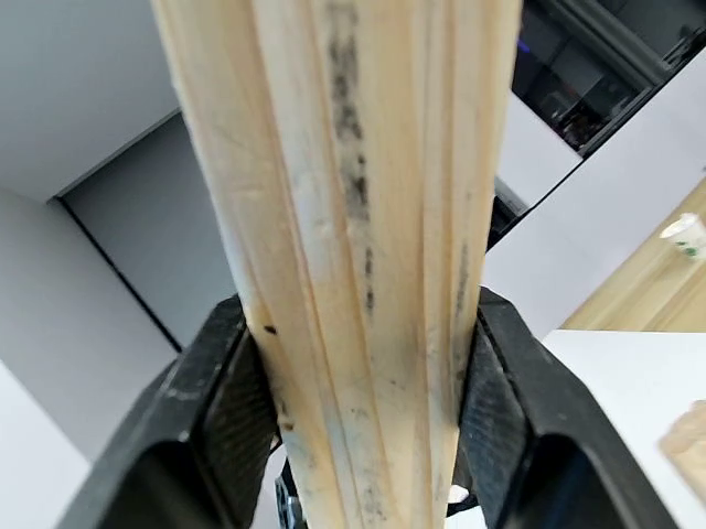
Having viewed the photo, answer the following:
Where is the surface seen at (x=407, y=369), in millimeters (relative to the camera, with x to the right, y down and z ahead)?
(10, 20, 69)

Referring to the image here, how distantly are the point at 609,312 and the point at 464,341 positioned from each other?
100.1 cm

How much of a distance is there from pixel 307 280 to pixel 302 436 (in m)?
0.04

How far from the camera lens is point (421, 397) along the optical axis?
0.07 metres

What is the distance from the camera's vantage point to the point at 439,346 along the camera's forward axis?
0.222 ft

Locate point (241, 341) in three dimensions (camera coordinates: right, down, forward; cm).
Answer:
(-2.3, 1.3, 6.5)

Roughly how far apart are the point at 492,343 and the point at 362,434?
3.8cm

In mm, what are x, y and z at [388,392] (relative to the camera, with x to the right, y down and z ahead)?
(6, 25, 72)

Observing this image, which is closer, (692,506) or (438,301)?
(438,301)

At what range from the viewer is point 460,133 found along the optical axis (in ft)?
0.18

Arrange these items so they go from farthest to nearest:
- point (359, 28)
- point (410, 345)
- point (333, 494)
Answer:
point (333, 494) → point (410, 345) → point (359, 28)

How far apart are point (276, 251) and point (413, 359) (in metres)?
0.04

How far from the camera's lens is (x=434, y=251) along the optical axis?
59 mm

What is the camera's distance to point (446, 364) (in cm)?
7.0

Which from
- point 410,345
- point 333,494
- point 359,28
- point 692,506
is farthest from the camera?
point 692,506

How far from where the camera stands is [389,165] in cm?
5.4

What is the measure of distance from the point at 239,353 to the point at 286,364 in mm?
10

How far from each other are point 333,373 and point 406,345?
0.02 m

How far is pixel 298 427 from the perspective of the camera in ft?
0.26

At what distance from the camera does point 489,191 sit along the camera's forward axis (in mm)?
59

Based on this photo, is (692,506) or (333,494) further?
(692,506)

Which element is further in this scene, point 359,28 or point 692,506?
point 692,506

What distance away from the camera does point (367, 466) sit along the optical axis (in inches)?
3.31
